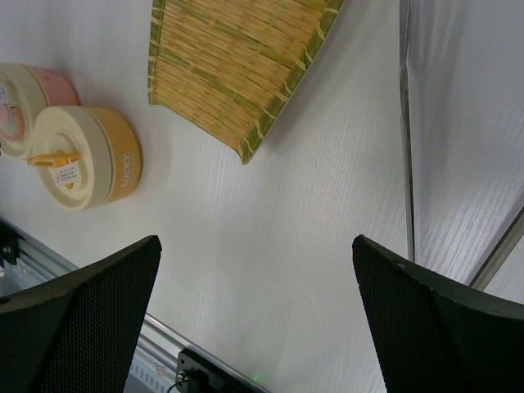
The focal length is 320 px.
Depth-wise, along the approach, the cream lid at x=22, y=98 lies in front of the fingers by 0.243 metres.
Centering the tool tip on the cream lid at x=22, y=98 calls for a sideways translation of 0.271 metres to the left.
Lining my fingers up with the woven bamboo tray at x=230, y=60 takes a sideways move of 0.023 metres to the left.
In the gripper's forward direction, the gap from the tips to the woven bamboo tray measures 0.187 metres.
